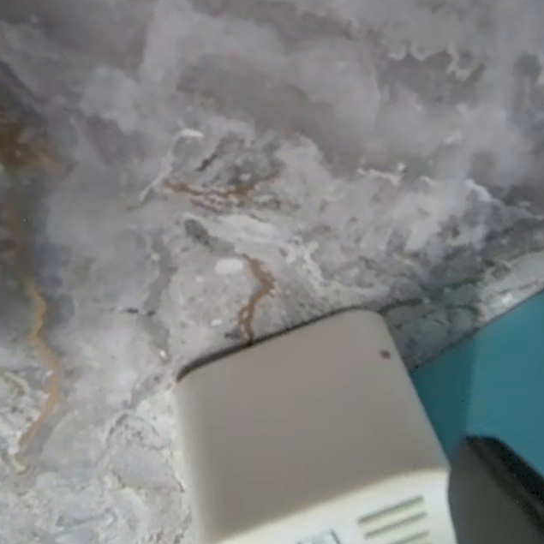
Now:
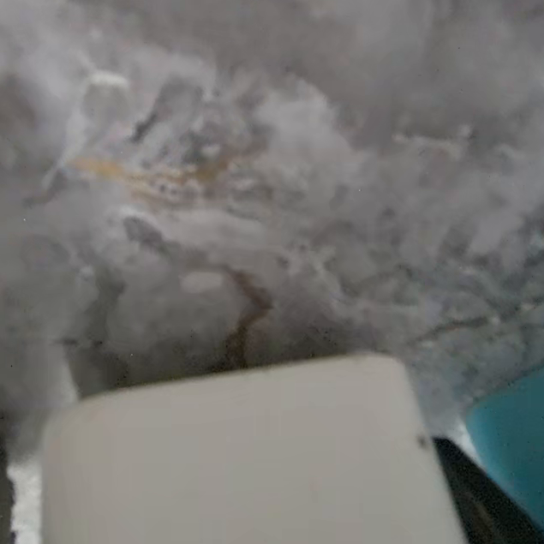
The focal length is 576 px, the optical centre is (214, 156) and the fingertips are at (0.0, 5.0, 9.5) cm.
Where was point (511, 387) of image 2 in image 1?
[441, 356]
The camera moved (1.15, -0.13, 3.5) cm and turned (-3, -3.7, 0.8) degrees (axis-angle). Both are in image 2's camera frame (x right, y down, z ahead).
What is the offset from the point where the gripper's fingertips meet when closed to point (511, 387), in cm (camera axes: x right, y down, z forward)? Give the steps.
Same point in image 1: (441, 356)
Lens distortion: small
With the camera's turn undone = (441, 356) rotated by (3, 3.7, -0.8) degrees = (484, 324)
Shift in y = 324 - 387 = -63 px
Pixels from centre = 324 - 156 = 168 px
Depth = (focal length · move down - pixels from centre · move ahead) / shift = (576 · (-0.13) - 168 · 3.5) / (-63) = (-74.88 - 588) / (-63) = -662.88 / (-63) = 10.5 cm
Right of the camera ≈ 5.4 cm
Down from the camera ≈ 4.0 cm
From the fingertips = (right, down, depth) - fingertips = (5.4, 4.0, 10.5) - (0.0, 5.0, 9.5) = (5.4, -1.0, 1.0) cm
Between the fingers? no
